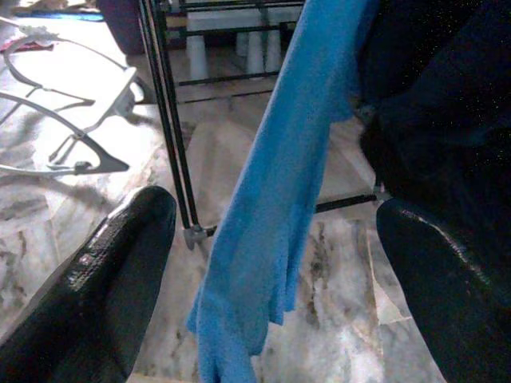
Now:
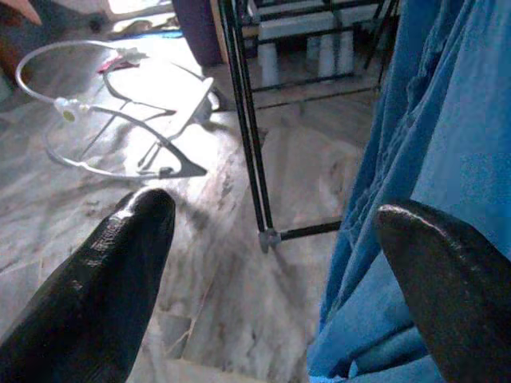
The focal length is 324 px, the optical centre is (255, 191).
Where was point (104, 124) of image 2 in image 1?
[7, 111]
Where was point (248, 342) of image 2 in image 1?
[173, 343]
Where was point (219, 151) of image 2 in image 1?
[143, 145]
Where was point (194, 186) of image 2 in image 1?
[115, 182]
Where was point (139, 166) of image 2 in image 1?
[50, 160]
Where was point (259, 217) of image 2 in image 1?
[184, 213]
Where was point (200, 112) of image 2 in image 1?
[121, 103]
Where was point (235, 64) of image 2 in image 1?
[155, 53]
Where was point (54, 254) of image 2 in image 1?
out of view
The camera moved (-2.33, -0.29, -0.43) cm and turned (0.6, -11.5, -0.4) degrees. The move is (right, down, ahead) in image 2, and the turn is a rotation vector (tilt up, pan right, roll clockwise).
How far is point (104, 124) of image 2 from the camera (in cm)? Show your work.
In image 1: (7, 111)
Lens distortion: small
With the camera's turn undone = (7, 111) rotated by (-0.6, 11.5, 0.4) degrees = (98, 122)
Disparity in x = 98 - 104 = -6 px, too small to triangulate
Depth by eye ≈ 129.8 cm
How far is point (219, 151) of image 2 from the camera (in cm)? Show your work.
In image 1: (143, 145)
Lens distortion: small
With the camera's turn undone = (143, 145) rotated by (-0.6, 11.5, 0.4) degrees = (212, 150)
Disparity in x = 212 - 219 = -7 px, too small to triangulate
Depth by eye ≈ 112.1 cm
